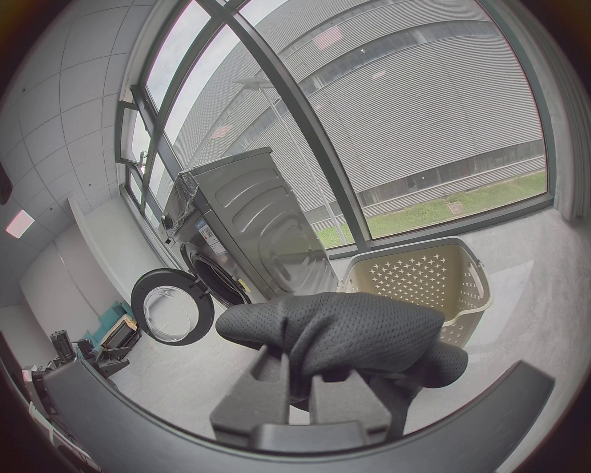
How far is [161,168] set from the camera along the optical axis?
62.61 inches

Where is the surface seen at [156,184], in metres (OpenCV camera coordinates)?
(-2.158, -0.796, 1.920)

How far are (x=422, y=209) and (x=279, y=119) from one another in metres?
1.009

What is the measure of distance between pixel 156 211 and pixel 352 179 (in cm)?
313.5

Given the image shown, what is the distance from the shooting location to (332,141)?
829mm

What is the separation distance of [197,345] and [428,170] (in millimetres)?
2023

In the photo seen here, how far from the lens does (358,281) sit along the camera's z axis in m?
0.527

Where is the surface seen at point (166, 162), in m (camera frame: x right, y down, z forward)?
(-1.418, -0.812, 1.349)

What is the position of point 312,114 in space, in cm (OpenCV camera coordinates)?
(9.3, -66.6, 74.3)

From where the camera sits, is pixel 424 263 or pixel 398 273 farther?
pixel 398 273

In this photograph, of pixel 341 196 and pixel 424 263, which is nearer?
pixel 424 263

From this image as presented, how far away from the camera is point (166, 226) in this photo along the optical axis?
19.81 inches

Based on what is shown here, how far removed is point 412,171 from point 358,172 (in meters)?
0.308

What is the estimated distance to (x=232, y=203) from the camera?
426mm

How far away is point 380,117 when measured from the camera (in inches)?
25.65

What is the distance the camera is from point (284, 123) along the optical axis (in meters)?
0.815

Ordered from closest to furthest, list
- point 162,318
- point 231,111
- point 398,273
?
point 398,273, point 162,318, point 231,111

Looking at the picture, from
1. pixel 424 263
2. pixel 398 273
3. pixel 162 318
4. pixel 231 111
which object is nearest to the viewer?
pixel 424 263

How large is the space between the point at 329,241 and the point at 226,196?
946 mm

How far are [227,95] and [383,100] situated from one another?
3.346 feet

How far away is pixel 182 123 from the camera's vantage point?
1.148 metres

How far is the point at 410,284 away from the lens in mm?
480
